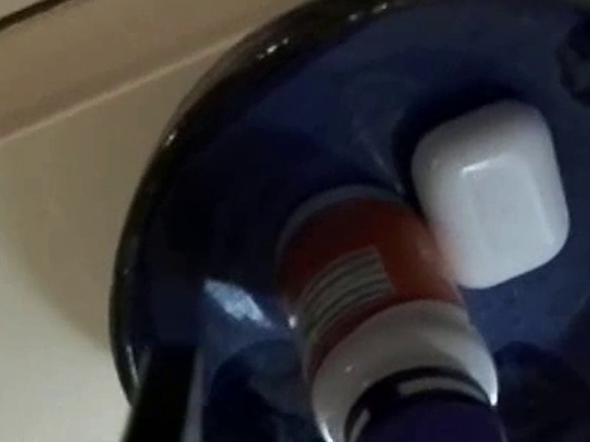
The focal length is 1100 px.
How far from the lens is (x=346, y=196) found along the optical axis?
335 mm

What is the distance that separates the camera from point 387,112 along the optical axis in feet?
1.074

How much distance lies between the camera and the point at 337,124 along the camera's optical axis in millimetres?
324

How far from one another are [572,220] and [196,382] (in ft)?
0.764

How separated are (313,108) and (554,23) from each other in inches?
2.76

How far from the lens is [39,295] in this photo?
0.364 meters

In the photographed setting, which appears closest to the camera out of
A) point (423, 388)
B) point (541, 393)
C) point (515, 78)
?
point (423, 388)

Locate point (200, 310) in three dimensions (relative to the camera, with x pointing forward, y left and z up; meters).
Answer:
(0.331, 0.028, -0.027)

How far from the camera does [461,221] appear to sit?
336mm

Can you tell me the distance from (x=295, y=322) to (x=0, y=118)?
12.0 cm

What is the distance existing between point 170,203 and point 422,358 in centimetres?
7.8

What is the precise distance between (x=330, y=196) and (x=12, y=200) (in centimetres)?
9.9

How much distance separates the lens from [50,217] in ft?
1.146

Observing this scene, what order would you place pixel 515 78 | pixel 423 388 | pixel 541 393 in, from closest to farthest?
pixel 423 388, pixel 515 78, pixel 541 393

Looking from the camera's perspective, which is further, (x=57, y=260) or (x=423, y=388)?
(x=57, y=260)

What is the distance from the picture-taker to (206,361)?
0.339 m

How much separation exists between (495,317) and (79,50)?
6.84 inches

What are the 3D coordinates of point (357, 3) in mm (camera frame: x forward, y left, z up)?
(280, -16, 55)

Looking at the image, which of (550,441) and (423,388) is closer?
(423,388)

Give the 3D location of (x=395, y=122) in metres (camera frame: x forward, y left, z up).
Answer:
(0.330, -0.030, 0.029)

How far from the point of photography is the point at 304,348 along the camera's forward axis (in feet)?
1.013

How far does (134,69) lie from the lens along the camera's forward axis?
33.9 centimetres
